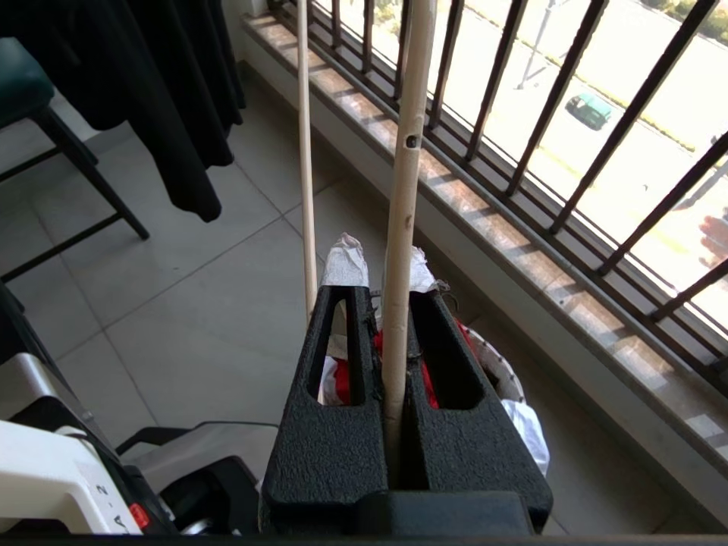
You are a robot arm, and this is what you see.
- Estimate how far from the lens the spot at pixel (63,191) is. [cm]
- 153.1 cm
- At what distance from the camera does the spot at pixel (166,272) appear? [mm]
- 1393 mm
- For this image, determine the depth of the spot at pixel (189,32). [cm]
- 73.7 cm
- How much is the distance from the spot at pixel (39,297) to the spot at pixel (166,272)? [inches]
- 15.0 in
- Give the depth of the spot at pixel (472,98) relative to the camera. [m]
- 1.097 m
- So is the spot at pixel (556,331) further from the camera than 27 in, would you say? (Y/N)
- Y
